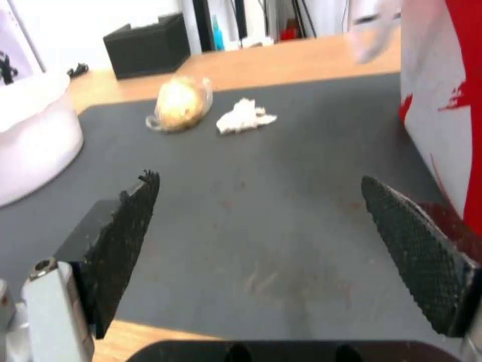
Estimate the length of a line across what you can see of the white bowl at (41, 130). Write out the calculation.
Actual size: about 21.0 cm
Edge pixels: (41, 74), (41, 185)
Size in the image = 185 - 74 = 111 px
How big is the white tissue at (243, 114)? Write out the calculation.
Actual size: about 8.3 cm
Edge pixels: (216, 124), (264, 108)
Size in the image = sqrt((264 - 216)^2 + (124 - 108)^2) = 51 px
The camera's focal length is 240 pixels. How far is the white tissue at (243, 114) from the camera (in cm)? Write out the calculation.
Depth = focal length * actual size / size in the image = 240 * 8.3 / 51 = 39.1 cm
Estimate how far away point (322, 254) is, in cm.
23.6
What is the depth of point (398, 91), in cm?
39.0
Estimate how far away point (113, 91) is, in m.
0.668
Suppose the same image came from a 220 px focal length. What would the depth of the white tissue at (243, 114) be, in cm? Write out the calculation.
Depth = focal length * actual size / size in the image = 220 * 8.3 / 51 = 35.8 cm
